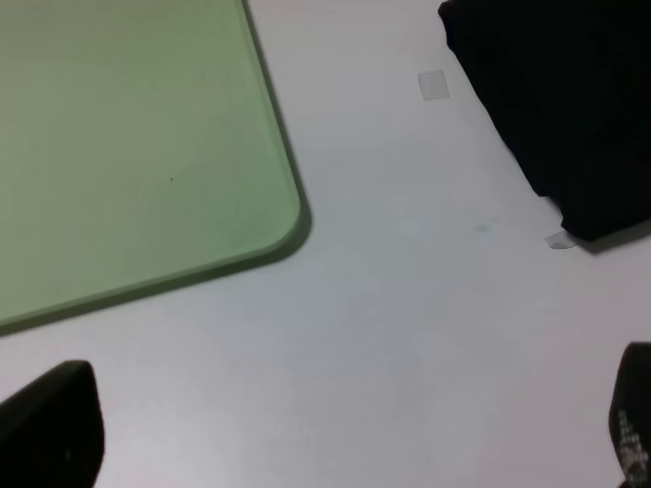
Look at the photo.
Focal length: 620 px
The scene depth at pixel (x=539, y=177) is 41.2 centimetres.
In the comparison between pixel (x=576, y=192) and pixel (x=406, y=125), the closer to the camera is pixel (x=576, y=192).
Looking through the camera, pixel (x=411, y=432) is about 34.5 centimetres away.
Of pixel (x=239, y=340) and pixel (x=327, y=160), the one nearer the lens is pixel (x=239, y=340).
Relative to the camera, pixel (x=346, y=174) sits at a depth of 43.8 centimetres.
